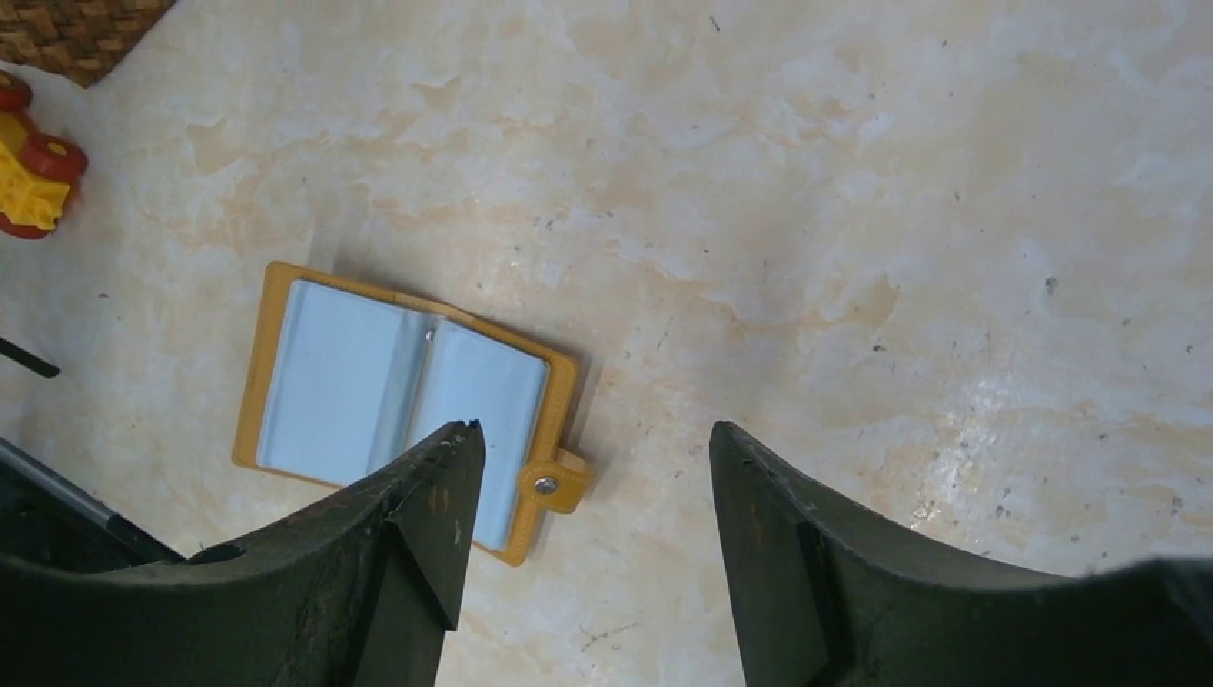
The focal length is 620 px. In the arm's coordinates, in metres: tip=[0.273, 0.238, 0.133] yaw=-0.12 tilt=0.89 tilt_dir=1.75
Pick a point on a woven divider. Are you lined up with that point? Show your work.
Woven divider: pixel (65, 36)
Going straight down, the gripper lands at: (691, 387)
Error right in the picture ≈ -0.324 m
Error up in the picture ≈ 0.178 m
Picture right, in the arm's axes = (cos(yaw), sin(yaw)) = (cos(-0.12), sin(-0.12)) = (0.993, -0.120)
Picture up, in the arm's axes = (-sin(yaw), cos(yaw)) = (0.120, 0.993)
Move = error right × picture right + error up × picture up = -0.324 × (0.993, -0.120) + 0.178 × (0.120, 0.993) = (-0.300, 0.216) m
Goal = tip + move = (0.273, 0.238) + (-0.300, 0.216) = (-0.027, 0.454) m
Length of the move = √((-0.300)² + 0.216²) = 0.370 m
Lined up (within 0.02 m)? 0.370 ≥ 0.02, so no
